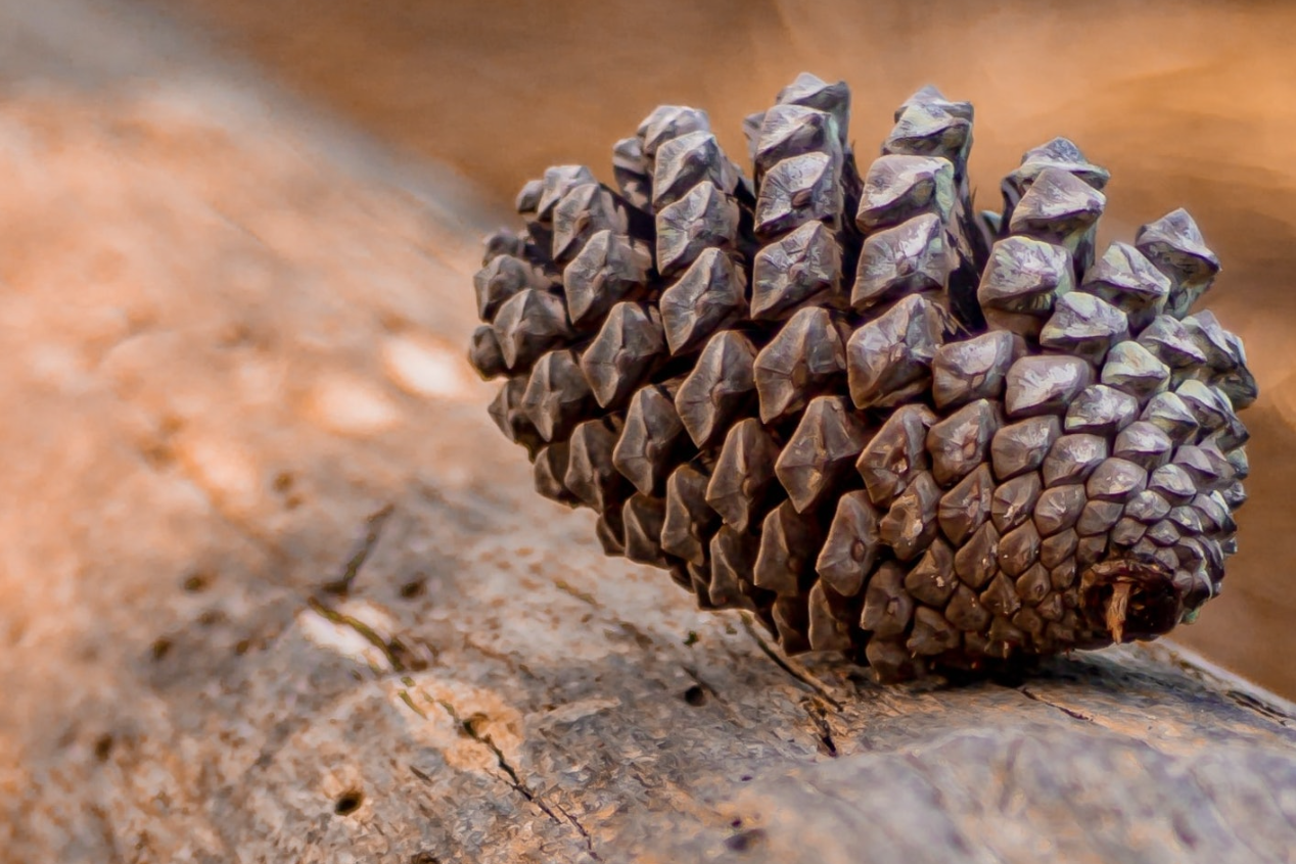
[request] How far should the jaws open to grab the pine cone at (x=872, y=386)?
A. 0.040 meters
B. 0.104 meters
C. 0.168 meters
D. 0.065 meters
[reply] D
